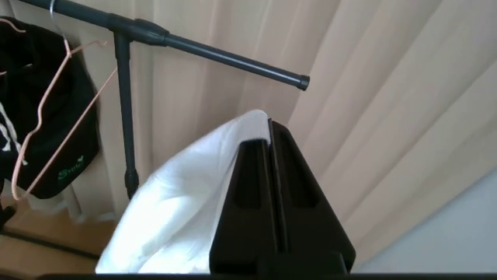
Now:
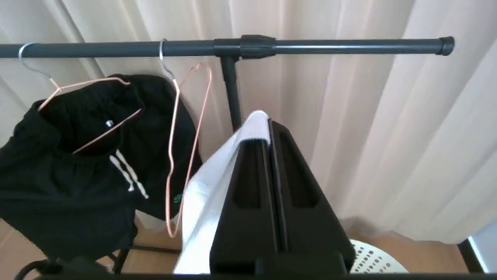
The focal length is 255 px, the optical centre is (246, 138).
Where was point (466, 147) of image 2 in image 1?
[348, 189]
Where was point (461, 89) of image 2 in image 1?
[348, 135]
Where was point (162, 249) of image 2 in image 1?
[40, 235]
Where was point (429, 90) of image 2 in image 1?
[324, 129]
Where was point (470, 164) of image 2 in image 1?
[351, 206]
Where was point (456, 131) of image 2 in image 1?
[342, 173]
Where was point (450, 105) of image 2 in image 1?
[339, 147]
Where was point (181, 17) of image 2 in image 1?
out of view
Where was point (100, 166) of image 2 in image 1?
out of view
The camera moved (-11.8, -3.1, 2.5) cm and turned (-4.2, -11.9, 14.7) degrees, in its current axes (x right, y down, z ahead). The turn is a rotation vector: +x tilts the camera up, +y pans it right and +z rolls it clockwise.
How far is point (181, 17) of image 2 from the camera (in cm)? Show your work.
Match in image 1: out of view, so can't triangulate
Depth ≈ 61.0 cm
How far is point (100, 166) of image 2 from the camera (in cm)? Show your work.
Match in image 1: out of view, so can't triangulate
Depth ≈ 56.8 cm
